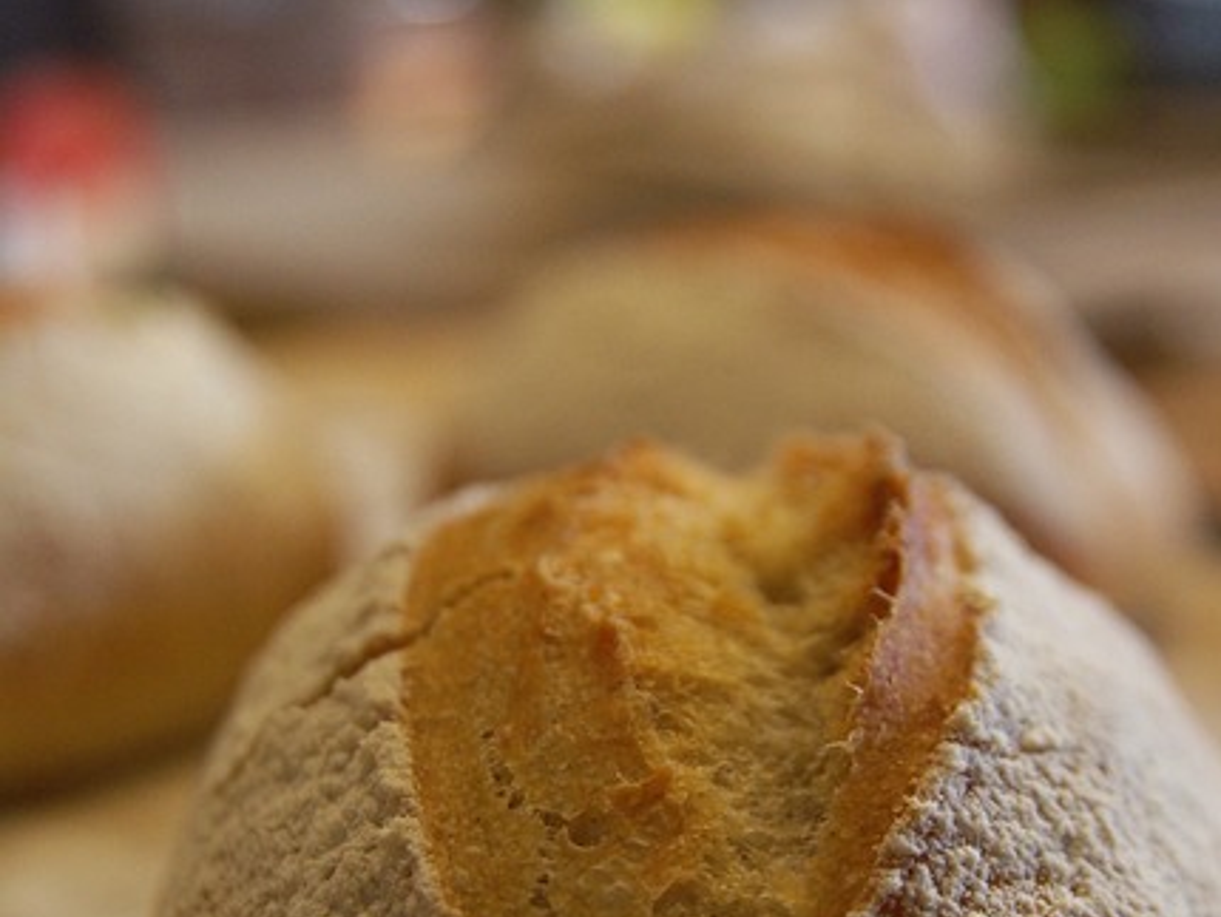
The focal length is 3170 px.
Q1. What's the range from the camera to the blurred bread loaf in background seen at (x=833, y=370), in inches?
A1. 19.1 in

